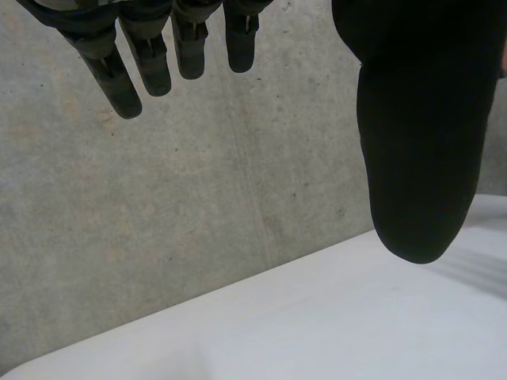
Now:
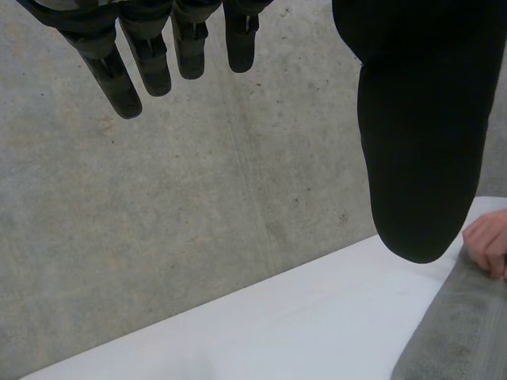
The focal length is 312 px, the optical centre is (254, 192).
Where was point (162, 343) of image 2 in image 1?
[159, 334]
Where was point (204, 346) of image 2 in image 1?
[201, 337]
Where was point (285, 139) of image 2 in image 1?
[284, 134]
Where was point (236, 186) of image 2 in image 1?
[234, 180]
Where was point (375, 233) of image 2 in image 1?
[372, 230]
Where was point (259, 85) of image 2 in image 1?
[259, 79]
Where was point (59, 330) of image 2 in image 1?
[59, 319]
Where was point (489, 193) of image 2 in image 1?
[484, 191]
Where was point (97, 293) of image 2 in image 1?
[96, 283]
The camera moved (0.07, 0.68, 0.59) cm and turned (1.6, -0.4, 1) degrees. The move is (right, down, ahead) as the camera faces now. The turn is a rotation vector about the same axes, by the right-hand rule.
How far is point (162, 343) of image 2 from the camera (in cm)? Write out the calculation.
In image 1: (159, 334)
Lens distortion: small
Corrected for the turn = (159, 334) rotated by (-1.6, 0.4, -1) degrees = (163, 346)
Disparity in y = 346 - 343 = 3 px, too small to triangulate
Depth by eye ~ 55.5 cm
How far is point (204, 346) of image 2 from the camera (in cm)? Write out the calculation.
In image 1: (201, 337)
Lens distortion: small
Corrected for the turn = (201, 337) rotated by (-1.6, 0.4, -1) degrees = (205, 348)
Disparity in y = 348 - 346 = 2 px, too small to triangulate
Depth by eye ~ 51.5 cm
